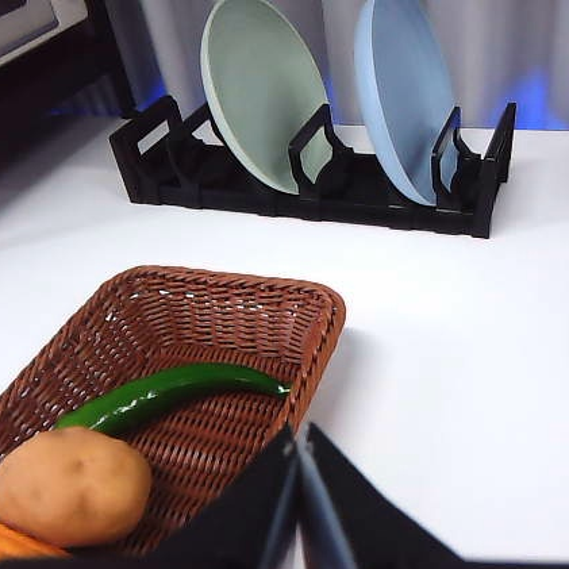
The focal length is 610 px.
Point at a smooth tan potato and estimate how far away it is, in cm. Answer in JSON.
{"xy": [75, 487], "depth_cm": 32.3}
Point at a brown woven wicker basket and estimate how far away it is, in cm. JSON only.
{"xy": [156, 318], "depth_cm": 48.4}
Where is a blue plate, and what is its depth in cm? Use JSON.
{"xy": [402, 73], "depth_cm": 58.9}
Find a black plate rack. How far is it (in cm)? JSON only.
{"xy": [185, 172], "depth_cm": 68.8}
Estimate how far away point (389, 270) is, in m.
0.552
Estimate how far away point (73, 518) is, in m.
0.319
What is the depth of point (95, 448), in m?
0.342
